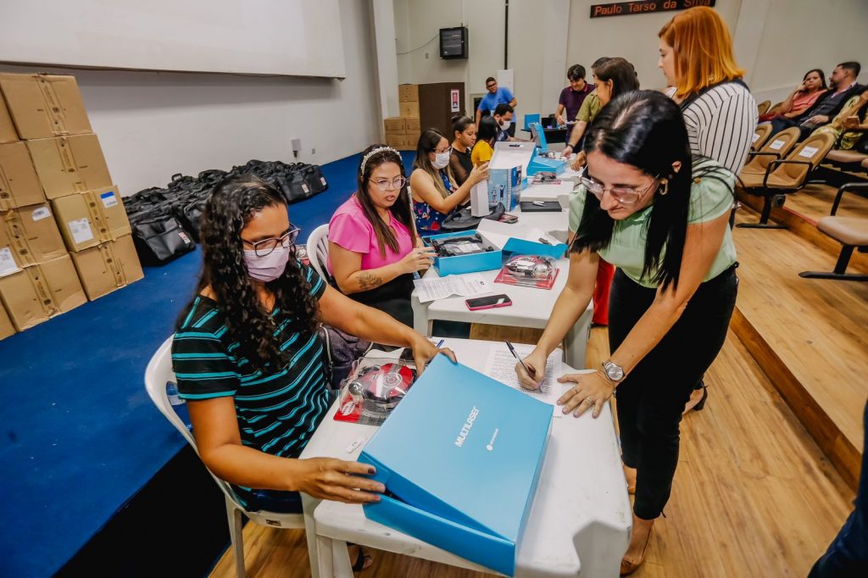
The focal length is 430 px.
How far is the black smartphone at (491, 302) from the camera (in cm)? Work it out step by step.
Opposite edges: (466, 305), (510, 299)
True size across the view ~ 16.3 cm
Size in the image = sqrt((510 - 466)**2 + (305 - 299)**2) = 44 px
Distance = focal length * true size / size in the image = 430 * 16.3 / 44 = 159.3 cm
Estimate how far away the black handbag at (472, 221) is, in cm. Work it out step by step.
Opposite edges: (442, 223), (505, 212)
True size across the view ~ 37.6 cm
Size in the image = sqrt((505 - 442)**2 + (223 - 212)**2) = 64 px
Distance = focal length * true size / size in the image = 430 * 37.6 / 64 = 252.6 cm
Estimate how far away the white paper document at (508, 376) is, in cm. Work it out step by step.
Opposite edges: (486, 368), (556, 380)
True size across the view ~ 19.6 cm
Size in the image = sqrt((556 - 486)**2 + (380 - 368)**2) = 71 px
Distance = focal length * true size / size in the image = 430 * 19.6 / 71 = 118.7 cm
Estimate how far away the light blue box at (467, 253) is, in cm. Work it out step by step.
Opposite edges: (433, 260), (501, 253)
True size across the view ~ 29.1 cm
Size in the image = sqrt((501 - 433)**2 + (260 - 253)**2) = 68 px
Distance = focal length * true size / size in the image = 430 * 29.1 / 68 = 184.0 cm
